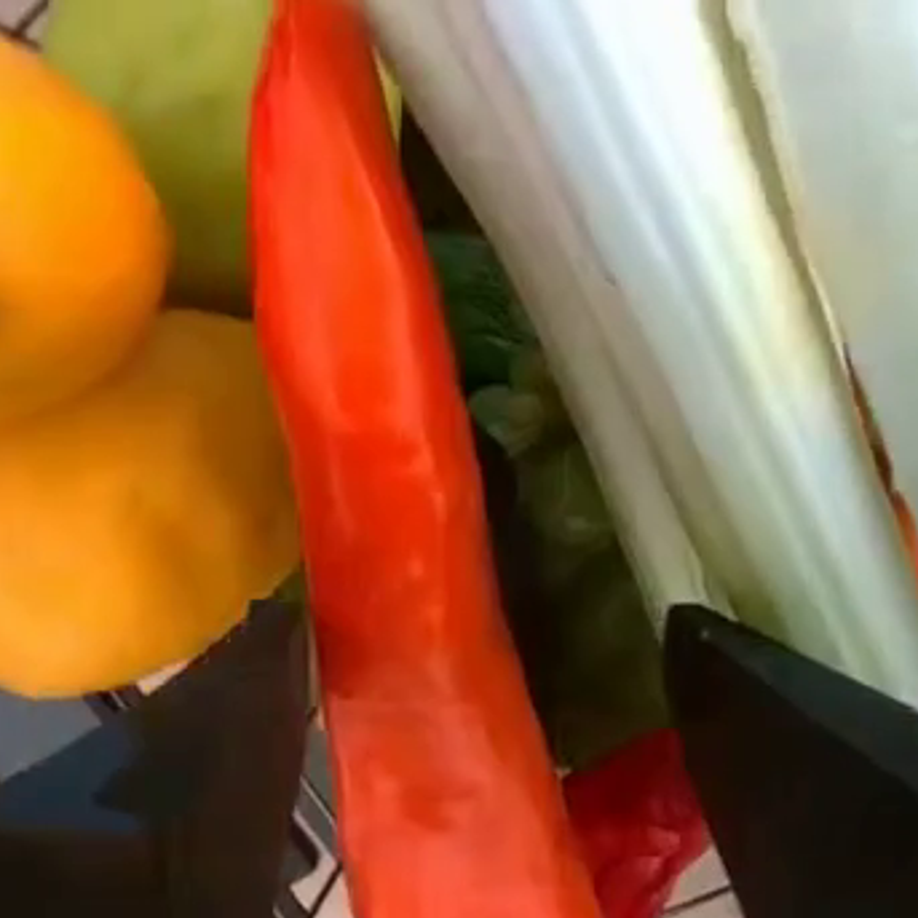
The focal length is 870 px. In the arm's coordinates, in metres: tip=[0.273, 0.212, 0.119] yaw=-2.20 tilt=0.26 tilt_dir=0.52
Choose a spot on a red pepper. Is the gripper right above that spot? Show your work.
Red pepper: pixel (467, 879)
Spot straight below the gripper: (501, 637)
Offset right in the image ≈ -0.002 m
Offset up in the image ≈ -0.023 m
Image right, in the arm's axes = (cos(yaw), sin(yaw)) = (cos(-2.20), sin(-2.20)) = (-0.589, -0.808)
Image up, in the arm's axes = (-sin(yaw), cos(yaw)) = (0.808, -0.589)
Move = offset right × image right + offset up × image up = -0.002 × (-0.589, -0.808) + (-0.023) × (0.808, -0.589) = (-0.017, 0.015) m
New position = tip + move = (0.273, 0.212) + (-0.017, 0.015) = (0.256, 0.227) m
Length of the move = √((-0.017)² + 0.015²) = 0.023 m
Lined up (within 0.02 m)? 0.023 ≥ 0.02, so no
